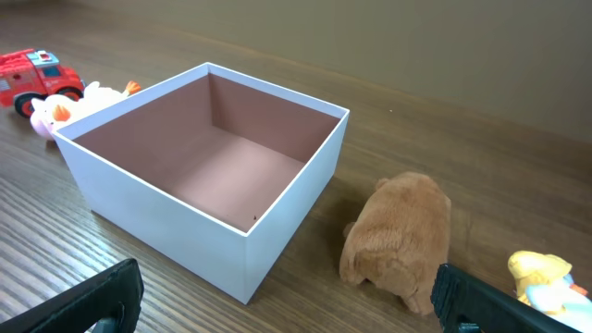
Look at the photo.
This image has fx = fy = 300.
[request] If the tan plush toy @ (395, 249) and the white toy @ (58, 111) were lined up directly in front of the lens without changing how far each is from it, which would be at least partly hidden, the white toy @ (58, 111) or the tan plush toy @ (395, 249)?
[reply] The white toy
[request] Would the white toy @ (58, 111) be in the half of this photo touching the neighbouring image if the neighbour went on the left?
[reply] Yes
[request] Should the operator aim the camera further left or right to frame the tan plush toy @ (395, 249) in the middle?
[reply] Right
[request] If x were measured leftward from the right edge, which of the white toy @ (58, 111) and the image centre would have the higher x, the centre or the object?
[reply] The object
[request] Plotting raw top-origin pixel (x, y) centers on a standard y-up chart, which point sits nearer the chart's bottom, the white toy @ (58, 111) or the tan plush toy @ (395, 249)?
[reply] The white toy
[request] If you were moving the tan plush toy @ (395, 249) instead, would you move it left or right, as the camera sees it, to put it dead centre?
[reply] Left
